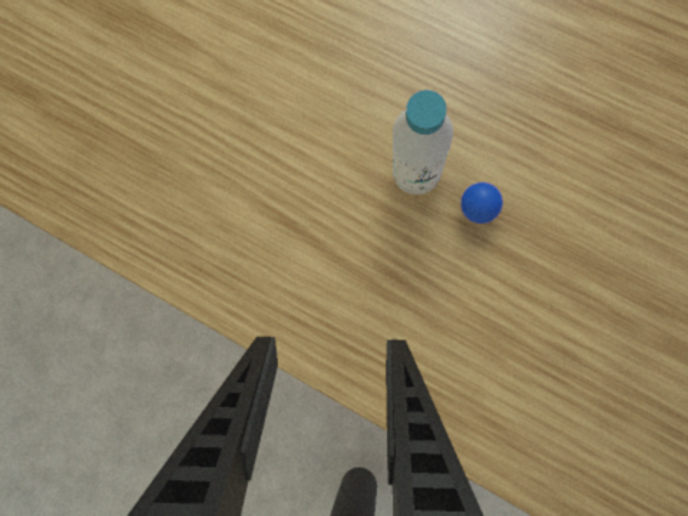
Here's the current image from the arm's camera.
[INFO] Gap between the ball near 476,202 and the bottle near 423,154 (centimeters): 2.8
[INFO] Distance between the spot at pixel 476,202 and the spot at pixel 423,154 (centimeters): 9.0
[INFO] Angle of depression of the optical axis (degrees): 80
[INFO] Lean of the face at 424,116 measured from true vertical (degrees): 90
